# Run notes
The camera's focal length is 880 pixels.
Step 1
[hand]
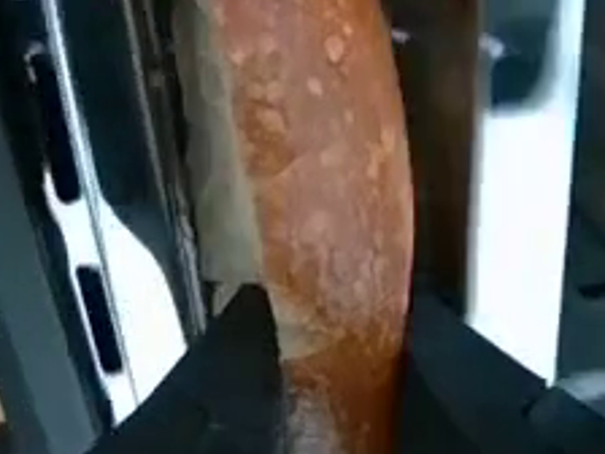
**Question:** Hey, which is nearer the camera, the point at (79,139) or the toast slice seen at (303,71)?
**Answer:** Pretty sure it's the toast slice seen at (303,71).

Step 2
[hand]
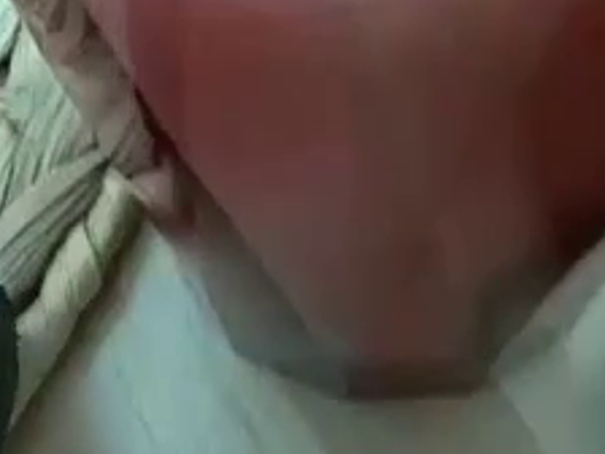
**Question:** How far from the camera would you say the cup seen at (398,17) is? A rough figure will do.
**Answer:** The camera is 59 mm from the cup seen at (398,17).

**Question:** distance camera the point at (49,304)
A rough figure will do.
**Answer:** About 114 mm from the camera.

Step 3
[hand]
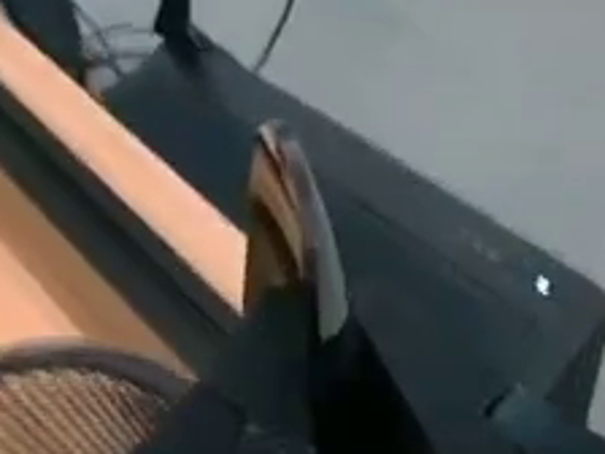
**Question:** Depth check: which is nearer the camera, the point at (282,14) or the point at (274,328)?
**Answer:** Pretty sure it's the point at (274,328).

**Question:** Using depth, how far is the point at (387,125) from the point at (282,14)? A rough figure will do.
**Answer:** ~299 mm

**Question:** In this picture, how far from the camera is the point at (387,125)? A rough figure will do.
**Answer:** It's roughly 1308 mm from the lens.

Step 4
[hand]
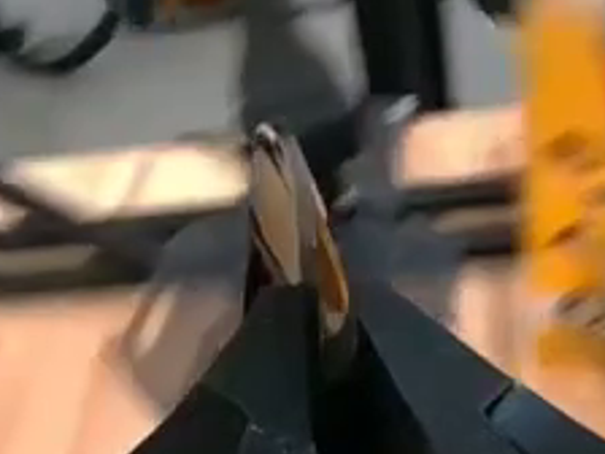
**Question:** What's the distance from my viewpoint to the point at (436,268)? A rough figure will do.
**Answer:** Looks like 626 mm.

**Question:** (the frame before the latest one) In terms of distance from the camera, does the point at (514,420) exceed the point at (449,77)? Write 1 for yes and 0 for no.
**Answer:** 0

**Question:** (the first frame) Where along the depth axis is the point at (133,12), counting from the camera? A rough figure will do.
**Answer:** It's 98 mm away.

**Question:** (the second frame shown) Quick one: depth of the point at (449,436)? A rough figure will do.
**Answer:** Close to 105 mm.

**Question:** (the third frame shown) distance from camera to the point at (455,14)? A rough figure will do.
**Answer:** Somewhere near 1409 mm.

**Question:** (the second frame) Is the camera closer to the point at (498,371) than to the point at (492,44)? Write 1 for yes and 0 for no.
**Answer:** 0

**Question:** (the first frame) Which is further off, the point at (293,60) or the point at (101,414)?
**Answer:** Looks like the point at (101,414).

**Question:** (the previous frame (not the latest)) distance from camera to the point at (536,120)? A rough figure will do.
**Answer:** Looks like 1285 mm.

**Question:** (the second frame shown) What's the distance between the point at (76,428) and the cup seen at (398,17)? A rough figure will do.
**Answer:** 71 mm

